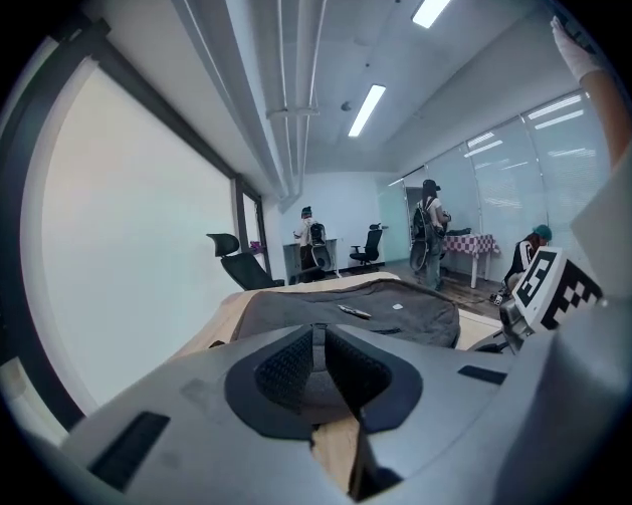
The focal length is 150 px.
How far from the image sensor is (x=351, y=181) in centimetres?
337.9

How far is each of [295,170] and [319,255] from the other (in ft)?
4.508

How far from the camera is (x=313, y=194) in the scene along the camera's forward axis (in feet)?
10.729

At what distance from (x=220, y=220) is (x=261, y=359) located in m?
1.420

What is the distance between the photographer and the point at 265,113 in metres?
0.904

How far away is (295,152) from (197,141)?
4.025 ft

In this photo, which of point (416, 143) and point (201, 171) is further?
point (416, 143)

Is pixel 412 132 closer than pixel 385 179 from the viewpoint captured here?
Yes

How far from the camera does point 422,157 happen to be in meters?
2.633

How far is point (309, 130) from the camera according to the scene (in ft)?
8.291

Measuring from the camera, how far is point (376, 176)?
3459 millimetres

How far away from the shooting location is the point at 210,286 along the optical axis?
895 mm

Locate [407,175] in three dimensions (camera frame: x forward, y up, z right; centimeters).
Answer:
(331.5, 200.4, 235.4)

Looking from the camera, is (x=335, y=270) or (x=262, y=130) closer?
(x=262, y=130)

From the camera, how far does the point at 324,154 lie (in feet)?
10.772

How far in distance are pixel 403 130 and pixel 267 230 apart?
364.4 centimetres

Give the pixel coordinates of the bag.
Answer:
(356,308)

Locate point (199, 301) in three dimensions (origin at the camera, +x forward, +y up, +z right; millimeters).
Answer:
(752, -292, -691)
